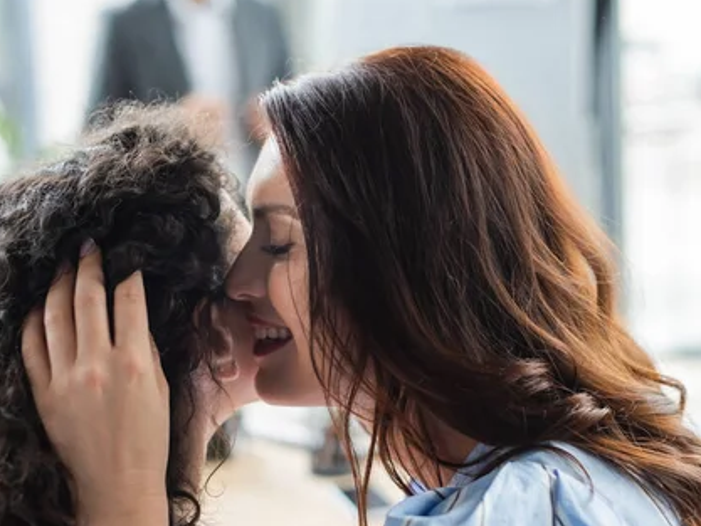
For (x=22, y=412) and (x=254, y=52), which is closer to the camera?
(x=22, y=412)

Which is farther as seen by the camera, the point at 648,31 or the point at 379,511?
the point at 648,31

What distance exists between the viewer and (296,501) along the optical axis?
1.68 metres

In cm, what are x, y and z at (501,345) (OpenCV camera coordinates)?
(11, 6, 100)

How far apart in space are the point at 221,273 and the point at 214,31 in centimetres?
236

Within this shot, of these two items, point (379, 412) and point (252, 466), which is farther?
point (252, 466)

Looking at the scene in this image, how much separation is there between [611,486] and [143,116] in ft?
1.62

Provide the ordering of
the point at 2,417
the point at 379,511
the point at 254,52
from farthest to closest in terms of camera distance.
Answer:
the point at 254,52
the point at 379,511
the point at 2,417

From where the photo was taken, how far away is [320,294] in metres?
1.01

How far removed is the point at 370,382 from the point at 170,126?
0.27 meters

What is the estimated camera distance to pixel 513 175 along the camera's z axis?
1030mm

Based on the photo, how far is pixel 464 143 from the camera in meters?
1.01

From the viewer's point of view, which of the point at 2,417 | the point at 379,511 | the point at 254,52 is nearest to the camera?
the point at 2,417

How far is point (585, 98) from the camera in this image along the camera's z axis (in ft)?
8.70

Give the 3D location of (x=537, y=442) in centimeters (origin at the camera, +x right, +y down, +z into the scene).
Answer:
(14, 13, 96)

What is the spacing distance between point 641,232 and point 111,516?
3379mm

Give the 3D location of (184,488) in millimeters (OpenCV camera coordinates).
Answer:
(-134, 182, 1071)

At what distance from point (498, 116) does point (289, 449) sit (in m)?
0.99

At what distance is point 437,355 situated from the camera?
97 centimetres

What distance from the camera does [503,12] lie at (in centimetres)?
271

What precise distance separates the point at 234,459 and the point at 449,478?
35.2 inches

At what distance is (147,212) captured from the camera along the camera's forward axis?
1004 mm

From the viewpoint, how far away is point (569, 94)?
102 inches
